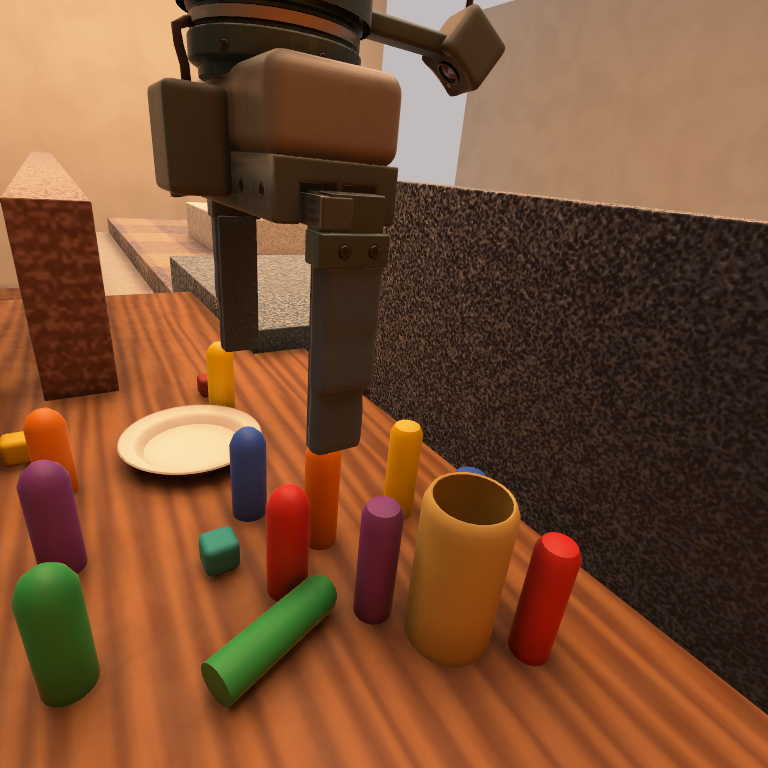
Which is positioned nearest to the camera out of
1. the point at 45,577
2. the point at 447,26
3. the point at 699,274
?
the point at 447,26

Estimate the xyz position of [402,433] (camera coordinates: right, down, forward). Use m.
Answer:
(0.016, 0.042, 0.398)

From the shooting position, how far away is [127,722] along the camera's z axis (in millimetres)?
259

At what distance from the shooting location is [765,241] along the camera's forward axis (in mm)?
302

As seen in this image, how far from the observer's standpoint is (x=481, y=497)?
0.318 m

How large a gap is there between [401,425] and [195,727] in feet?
0.791

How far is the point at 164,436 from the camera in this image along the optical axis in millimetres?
514

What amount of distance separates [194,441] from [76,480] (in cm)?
11.4

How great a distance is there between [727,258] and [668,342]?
0.069m

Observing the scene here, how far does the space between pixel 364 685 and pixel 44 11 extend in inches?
168.58

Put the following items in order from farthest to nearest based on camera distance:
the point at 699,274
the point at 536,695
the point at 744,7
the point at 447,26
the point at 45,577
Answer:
1. the point at 744,7
2. the point at 699,274
3. the point at 536,695
4. the point at 45,577
5. the point at 447,26

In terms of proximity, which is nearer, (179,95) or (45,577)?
(179,95)

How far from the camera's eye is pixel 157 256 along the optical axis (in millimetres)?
1709

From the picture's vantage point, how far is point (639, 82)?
3870mm

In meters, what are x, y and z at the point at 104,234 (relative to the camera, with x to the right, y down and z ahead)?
(-1.476, -0.790, 2.500)

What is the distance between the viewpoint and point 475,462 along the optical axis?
567 millimetres

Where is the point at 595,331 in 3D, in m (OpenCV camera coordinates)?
(0.183, -0.046, 0.410)

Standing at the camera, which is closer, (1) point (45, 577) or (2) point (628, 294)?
(1) point (45, 577)

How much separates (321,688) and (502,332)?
359mm

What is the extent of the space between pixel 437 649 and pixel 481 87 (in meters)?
6.107

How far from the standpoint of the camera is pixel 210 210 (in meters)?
0.247

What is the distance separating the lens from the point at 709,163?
354.9cm
